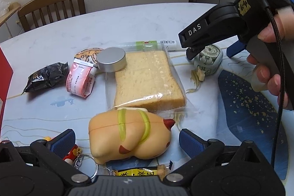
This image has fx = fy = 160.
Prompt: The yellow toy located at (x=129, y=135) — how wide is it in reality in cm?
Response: around 4.3 cm

